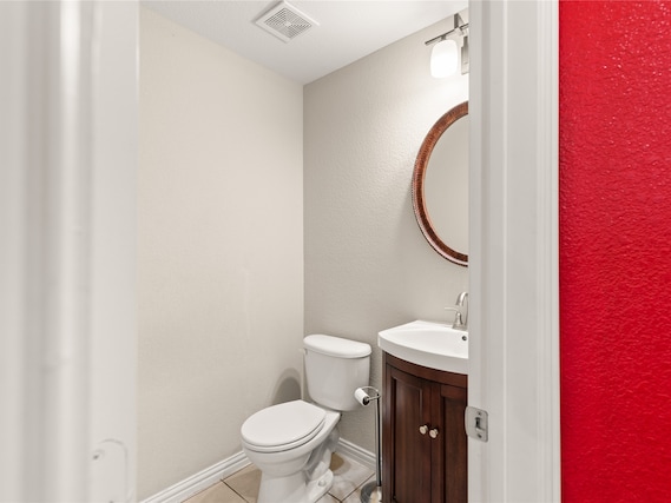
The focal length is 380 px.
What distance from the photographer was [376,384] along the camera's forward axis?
6.71ft

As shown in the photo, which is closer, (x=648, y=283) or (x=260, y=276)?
(x=648, y=283)

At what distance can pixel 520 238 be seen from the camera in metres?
0.68

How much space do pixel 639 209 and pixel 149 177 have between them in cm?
180

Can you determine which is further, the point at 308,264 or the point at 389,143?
the point at 308,264

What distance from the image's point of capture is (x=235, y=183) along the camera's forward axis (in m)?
2.12

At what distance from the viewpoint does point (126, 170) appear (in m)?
0.26

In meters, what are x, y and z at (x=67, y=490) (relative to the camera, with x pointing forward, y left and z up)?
(0.23, 0.16, -0.14)

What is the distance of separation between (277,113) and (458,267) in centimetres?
142

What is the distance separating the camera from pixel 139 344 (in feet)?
5.77

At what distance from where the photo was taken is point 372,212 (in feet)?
6.90

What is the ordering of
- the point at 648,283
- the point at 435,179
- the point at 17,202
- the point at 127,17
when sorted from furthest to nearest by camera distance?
the point at 435,179 > the point at 648,283 > the point at 127,17 > the point at 17,202

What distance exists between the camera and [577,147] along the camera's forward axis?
687 mm

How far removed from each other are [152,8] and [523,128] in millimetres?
1835

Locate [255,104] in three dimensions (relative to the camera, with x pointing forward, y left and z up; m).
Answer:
(2.22, 0.46, 0.85)

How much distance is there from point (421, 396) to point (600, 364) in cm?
80

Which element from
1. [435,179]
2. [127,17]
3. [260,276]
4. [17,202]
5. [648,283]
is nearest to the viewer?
[17,202]

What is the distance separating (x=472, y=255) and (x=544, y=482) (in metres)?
0.42

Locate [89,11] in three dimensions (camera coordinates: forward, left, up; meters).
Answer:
(0.24, 0.15, 0.15)

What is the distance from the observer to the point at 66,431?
9.0 inches

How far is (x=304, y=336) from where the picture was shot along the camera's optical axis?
2.46 m

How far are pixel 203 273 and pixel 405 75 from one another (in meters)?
1.45

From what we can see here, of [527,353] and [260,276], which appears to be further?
[260,276]
